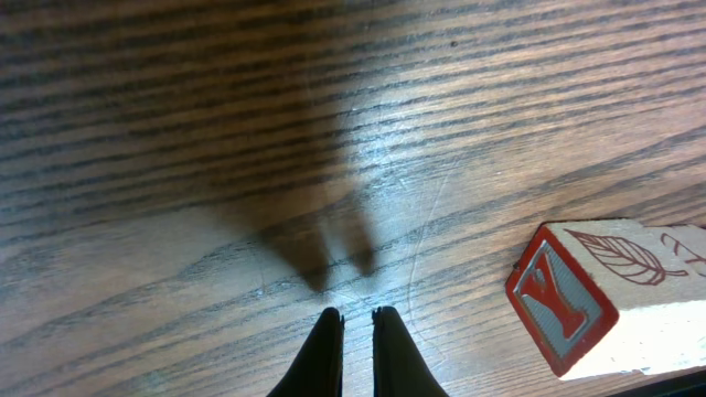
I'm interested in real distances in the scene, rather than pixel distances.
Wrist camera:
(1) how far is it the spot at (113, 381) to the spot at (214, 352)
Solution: It's about 3.3 cm.
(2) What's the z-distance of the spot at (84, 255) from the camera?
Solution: Roughly 7.6 cm from the viewpoint.
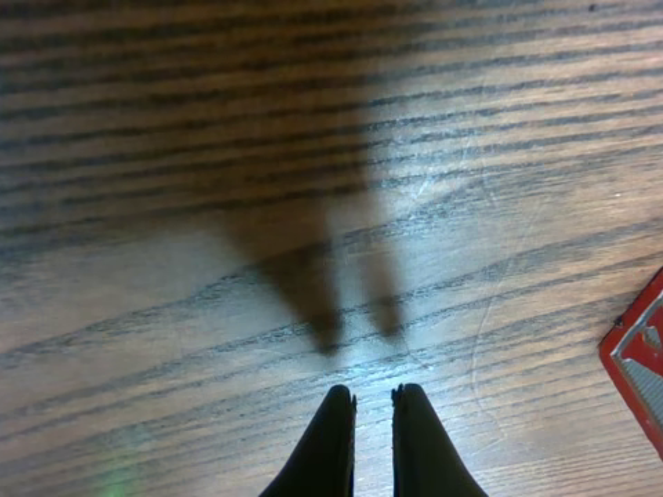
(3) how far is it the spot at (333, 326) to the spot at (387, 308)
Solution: It's about 1.2 cm.
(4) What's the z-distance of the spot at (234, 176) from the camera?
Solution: Roughly 6.7 cm from the viewpoint.
